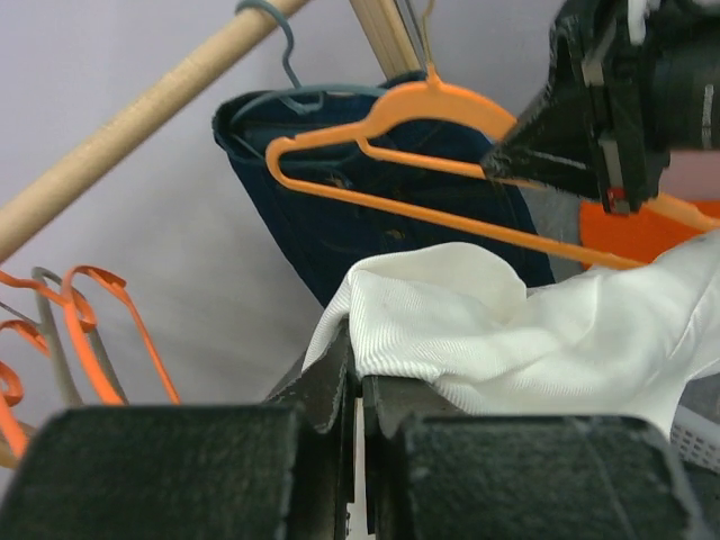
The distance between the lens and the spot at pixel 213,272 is 73.4 cm.
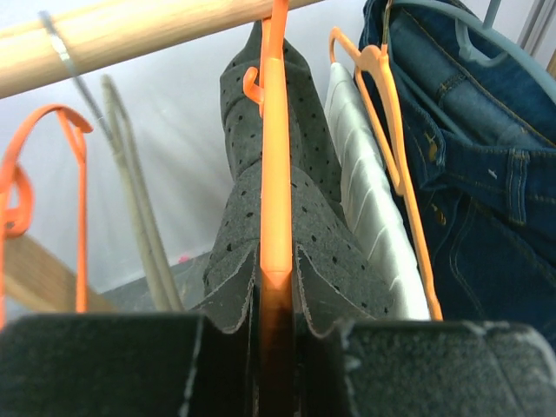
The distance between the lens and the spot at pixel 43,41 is 16.1 cm.
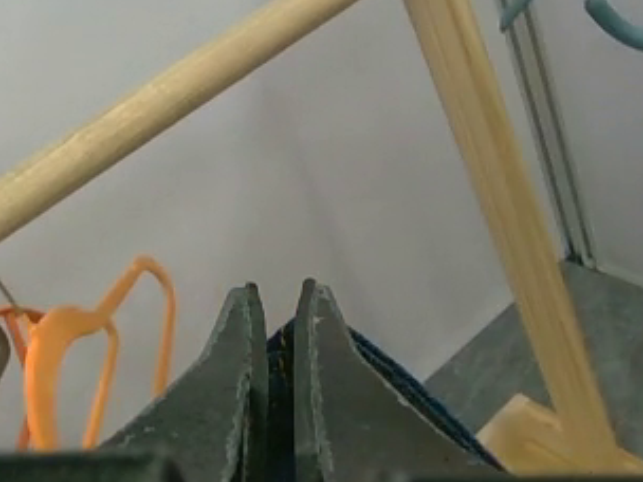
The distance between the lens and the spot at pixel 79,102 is 69.1 cm.
